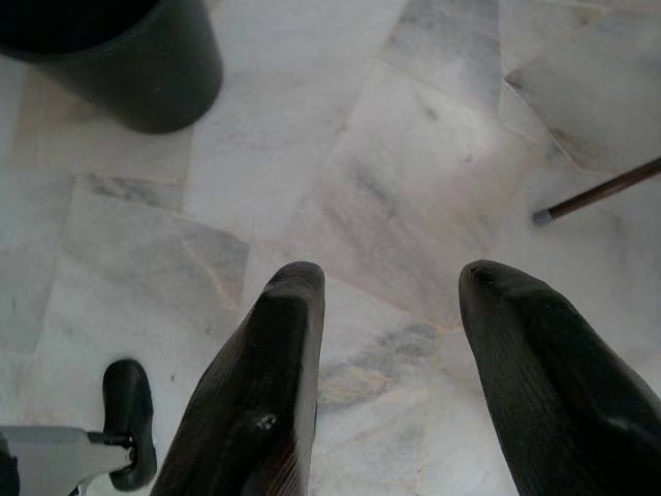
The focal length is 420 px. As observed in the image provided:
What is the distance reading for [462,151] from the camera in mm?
739

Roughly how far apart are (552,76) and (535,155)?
15.8cm

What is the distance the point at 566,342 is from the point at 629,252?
33.84 inches

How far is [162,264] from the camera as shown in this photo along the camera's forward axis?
68.8 cm

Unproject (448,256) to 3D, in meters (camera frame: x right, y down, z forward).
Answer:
(0.205, 0.025, 0.716)

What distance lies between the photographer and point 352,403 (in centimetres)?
67.4

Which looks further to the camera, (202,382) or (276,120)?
(276,120)

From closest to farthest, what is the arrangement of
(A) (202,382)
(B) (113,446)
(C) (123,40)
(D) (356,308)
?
(A) (202,382) → (C) (123,40) → (B) (113,446) → (D) (356,308)

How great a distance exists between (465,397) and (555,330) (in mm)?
697

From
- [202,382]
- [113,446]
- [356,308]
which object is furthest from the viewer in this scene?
[356,308]

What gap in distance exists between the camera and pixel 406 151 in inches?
28.78

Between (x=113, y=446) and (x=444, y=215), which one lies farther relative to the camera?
(x=444, y=215)

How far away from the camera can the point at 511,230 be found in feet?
2.401

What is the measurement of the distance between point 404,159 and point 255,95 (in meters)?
0.282

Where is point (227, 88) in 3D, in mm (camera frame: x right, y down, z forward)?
(-177, -268, 727)

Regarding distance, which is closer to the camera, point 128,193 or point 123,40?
point 123,40

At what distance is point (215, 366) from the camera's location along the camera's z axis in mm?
65

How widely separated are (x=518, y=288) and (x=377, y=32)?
2.547ft

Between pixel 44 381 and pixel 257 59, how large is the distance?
636 millimetres

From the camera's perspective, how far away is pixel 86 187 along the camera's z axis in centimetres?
70.2

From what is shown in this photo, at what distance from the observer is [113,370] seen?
0.639 meters

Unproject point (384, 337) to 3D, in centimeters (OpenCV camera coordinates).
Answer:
(9.1, 15.8, 69.0)

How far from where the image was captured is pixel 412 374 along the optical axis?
2.251ft
